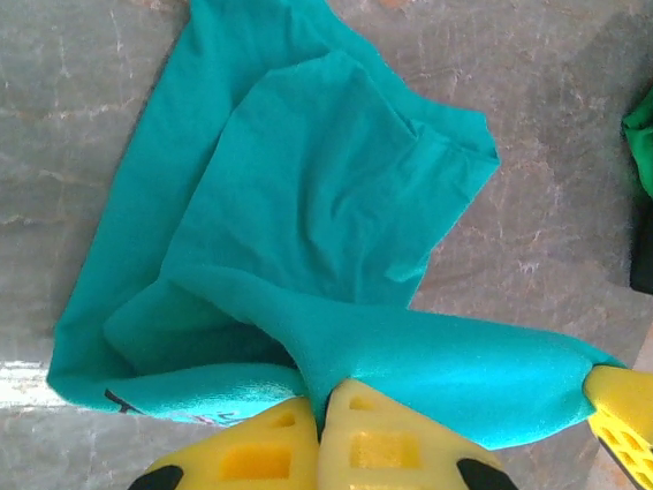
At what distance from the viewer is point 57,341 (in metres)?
0.201

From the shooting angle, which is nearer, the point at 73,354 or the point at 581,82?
the point at 73,354

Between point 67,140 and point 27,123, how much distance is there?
0.015 metres

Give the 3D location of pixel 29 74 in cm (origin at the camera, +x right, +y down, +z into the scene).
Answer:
(-11.6, -6.7, 17.2)

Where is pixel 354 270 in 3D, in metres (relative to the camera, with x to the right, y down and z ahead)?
(0.017, 0.015, 0.277)

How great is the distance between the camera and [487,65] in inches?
12.30

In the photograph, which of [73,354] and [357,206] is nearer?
[73,354]

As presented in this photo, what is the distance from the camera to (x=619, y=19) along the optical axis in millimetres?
386

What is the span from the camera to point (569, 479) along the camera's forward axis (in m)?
0.619

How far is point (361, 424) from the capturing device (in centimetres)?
7.2

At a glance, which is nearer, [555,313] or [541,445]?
[555,313]

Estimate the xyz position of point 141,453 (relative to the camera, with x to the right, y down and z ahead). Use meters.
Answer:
(-0.102, 0.114, 0.245)

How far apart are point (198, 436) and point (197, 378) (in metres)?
0.152

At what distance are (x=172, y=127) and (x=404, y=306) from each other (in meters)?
0.191

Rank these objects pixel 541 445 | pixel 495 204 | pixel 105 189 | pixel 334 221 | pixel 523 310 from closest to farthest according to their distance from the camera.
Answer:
pixel 105 189 < pixel 334 221 < pixel 495 204 < pixel 523 310 < pixel 541 445

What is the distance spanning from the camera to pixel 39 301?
0.643 ft

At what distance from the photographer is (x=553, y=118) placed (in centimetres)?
37.2

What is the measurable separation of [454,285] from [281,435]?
307 mm

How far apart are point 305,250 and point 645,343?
2.105ft

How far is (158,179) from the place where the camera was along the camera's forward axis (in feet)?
0.674

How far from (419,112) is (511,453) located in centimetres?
40.6

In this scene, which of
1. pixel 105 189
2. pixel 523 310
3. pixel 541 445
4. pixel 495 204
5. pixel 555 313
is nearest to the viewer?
pixel 105 189

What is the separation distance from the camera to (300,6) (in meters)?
0.217
